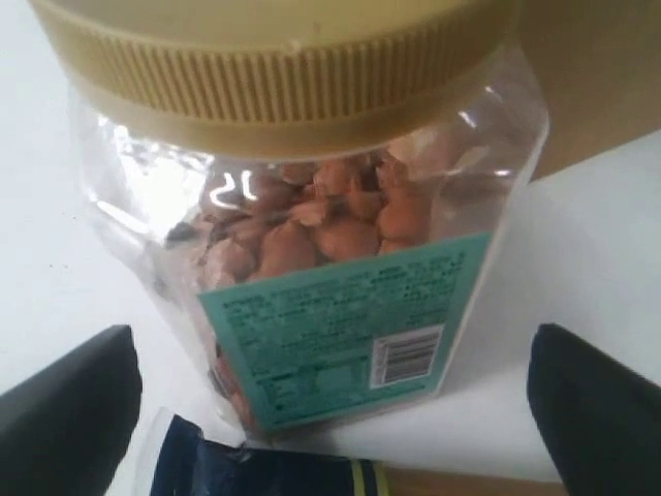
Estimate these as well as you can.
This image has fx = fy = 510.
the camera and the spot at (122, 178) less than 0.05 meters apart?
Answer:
No
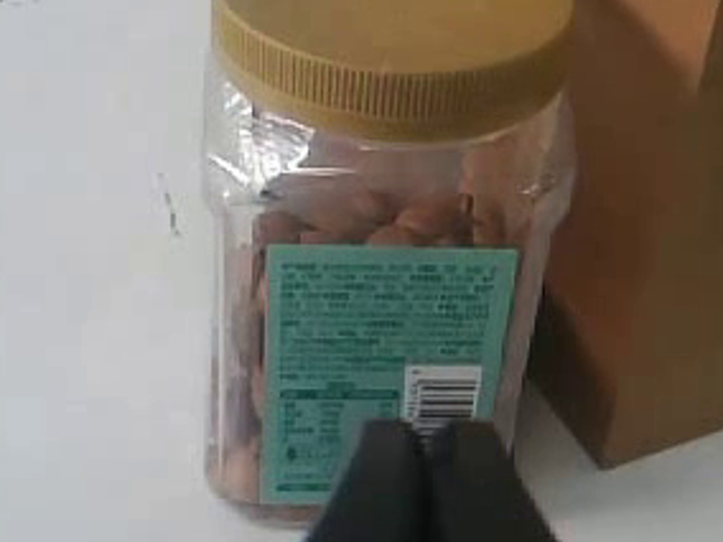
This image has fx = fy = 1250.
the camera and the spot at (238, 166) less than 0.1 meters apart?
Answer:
No
